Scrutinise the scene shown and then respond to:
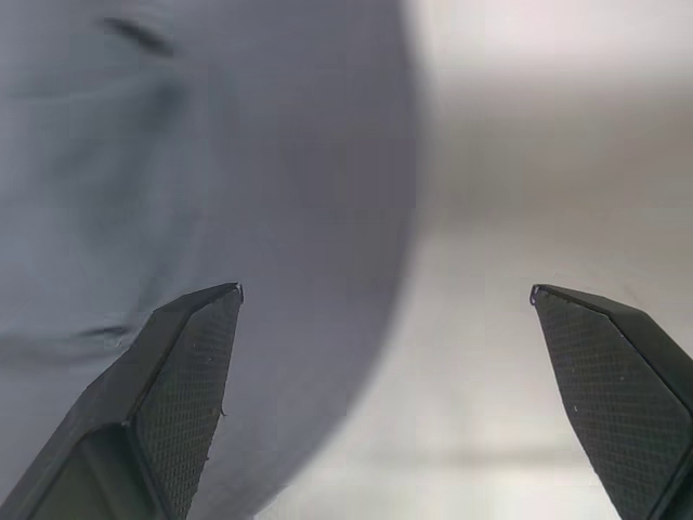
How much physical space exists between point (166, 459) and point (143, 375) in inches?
0.53

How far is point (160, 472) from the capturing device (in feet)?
0.20

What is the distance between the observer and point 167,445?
6.4 centimetres

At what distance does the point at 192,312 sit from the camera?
0.08 metres

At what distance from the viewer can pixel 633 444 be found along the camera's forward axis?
6.8 cm

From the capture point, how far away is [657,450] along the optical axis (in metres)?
0.06

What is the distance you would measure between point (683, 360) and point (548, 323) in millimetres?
31

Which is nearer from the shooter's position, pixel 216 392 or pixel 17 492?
pixel 17 492

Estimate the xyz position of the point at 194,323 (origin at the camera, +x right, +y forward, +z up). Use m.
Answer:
(-0.027, 0.075, -0.011)

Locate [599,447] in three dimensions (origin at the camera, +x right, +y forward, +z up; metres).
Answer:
(0.046, 0.078, -0.034)

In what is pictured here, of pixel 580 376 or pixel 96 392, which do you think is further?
pixel 580 376

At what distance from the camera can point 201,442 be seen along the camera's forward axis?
0.250 ft

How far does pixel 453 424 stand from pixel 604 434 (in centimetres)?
8.3

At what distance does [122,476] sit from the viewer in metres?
0.06

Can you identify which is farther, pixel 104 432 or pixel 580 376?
pixel 580 376

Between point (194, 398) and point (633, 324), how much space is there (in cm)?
7.8

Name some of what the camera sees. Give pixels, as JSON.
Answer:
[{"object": "brim", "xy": [162, 164]}]

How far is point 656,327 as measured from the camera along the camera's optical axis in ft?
0.24
